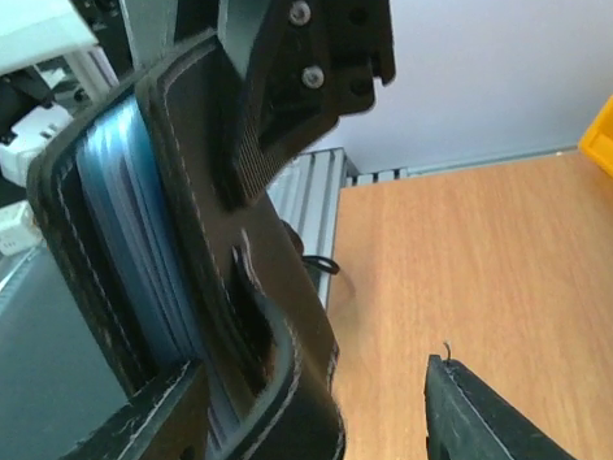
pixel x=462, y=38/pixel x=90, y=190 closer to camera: pixel x=90, y=190
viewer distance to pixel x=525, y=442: 0.06 m
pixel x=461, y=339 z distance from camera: 0.47 m
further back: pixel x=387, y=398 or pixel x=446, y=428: pixel x=387, y=398
